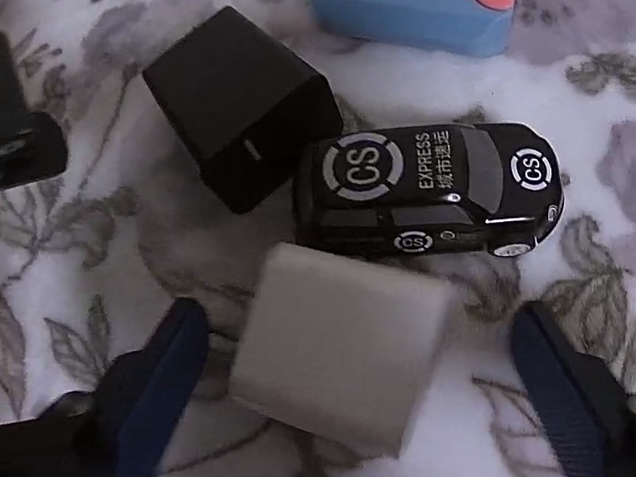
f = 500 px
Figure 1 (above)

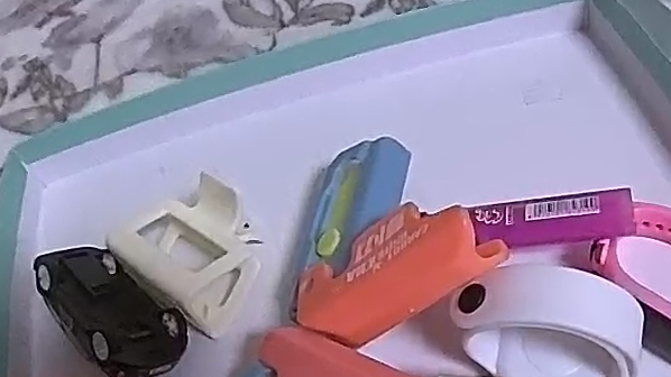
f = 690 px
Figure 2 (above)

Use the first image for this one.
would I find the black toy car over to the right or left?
right
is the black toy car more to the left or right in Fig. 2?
left
